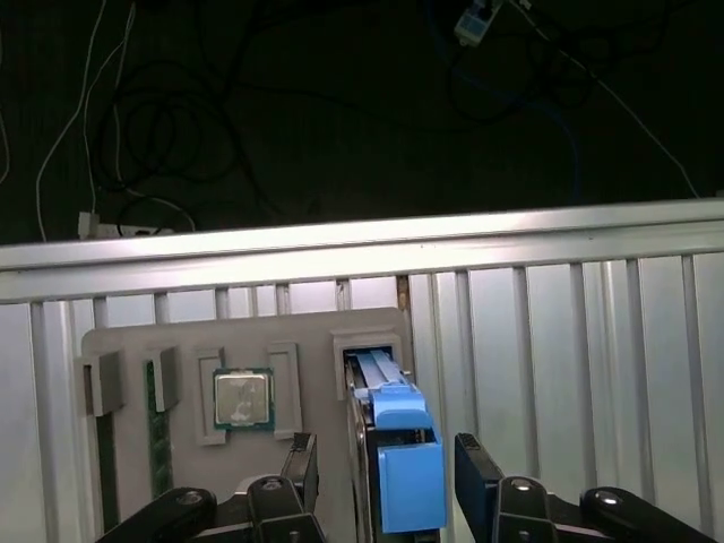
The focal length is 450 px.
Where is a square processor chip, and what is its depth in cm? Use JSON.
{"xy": [240, 398], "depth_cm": 27.2}
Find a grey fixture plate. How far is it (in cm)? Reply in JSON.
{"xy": [307, 328], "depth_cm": 28.8}
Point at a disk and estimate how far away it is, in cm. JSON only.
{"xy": [402, 447], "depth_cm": 13.8}
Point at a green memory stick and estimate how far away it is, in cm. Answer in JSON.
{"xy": [153, 434], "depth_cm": 25.8}
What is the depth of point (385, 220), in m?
0.299
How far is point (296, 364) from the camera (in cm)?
27.6
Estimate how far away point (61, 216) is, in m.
1.120
